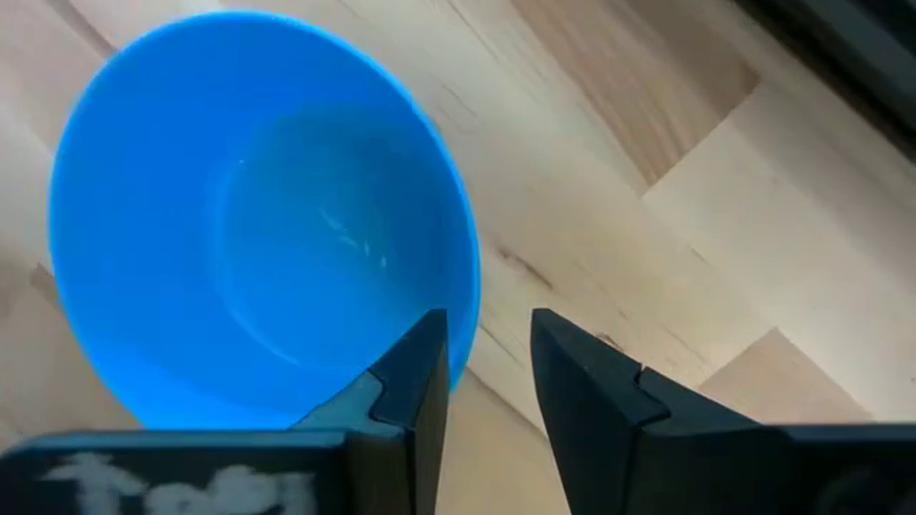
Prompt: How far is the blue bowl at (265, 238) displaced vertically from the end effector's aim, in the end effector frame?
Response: 0.3cm up

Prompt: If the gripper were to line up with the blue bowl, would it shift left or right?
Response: left

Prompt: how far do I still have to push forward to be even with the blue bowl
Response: 6.1cm

